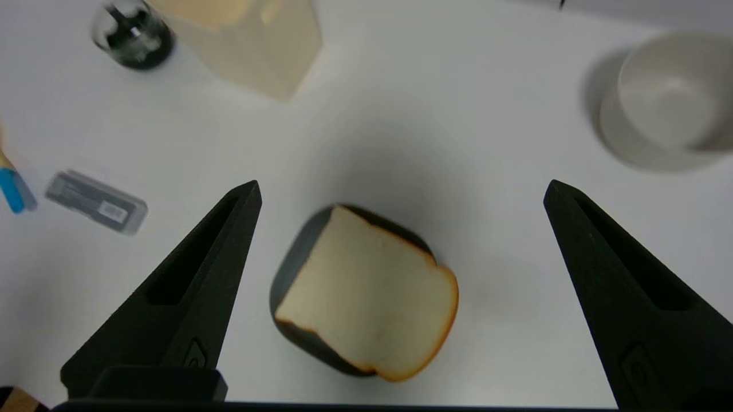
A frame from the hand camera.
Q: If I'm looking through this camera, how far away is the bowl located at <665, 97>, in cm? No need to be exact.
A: 34
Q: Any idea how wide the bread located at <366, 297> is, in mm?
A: 128
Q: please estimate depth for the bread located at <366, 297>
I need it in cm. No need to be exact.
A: 30
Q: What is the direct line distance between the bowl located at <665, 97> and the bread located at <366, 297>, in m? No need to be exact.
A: 0.33
